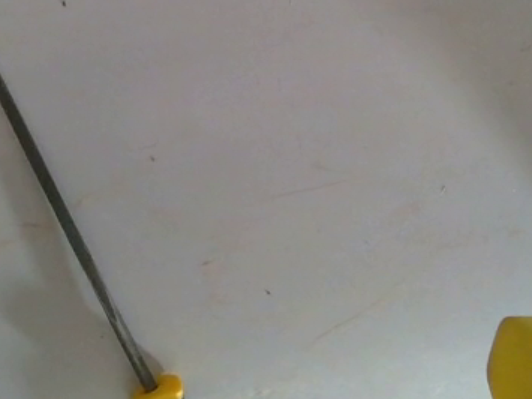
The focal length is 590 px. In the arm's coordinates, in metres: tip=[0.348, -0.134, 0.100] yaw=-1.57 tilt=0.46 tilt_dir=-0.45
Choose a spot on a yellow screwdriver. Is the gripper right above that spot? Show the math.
Yellow screwdriver: pixel (69, 222)
Where the gripper would land: (134, 240)
Offset right in the picture ≈ -0.019 m
Offset up in the picture ≈ 0.006 m
Picture right, in the arm's axes = (cos(yaw), sin(yaw)) = (cos(-1.57), sin(-1.57)) = (0.001, -1.000)
Picture up, in the arm's axes = (-sin(yaw), cos(yaw)) = (1.000, 0.001)
Move = offset right × picture right + offset up × picture up = -0.019 × (0.001, -1.000) + 0.006 × (1.000, 0.001) = (0.006, 0.019) m
Target = tip + move = (0.348, -0.134) + (0.006, 0.019) = (0.354, -0.115) m
Distance to move = √(0.006² + 0.019²) = 0.01992 m
Lined up (within 0.02 m)? 0.01992 < 0.02, so yes
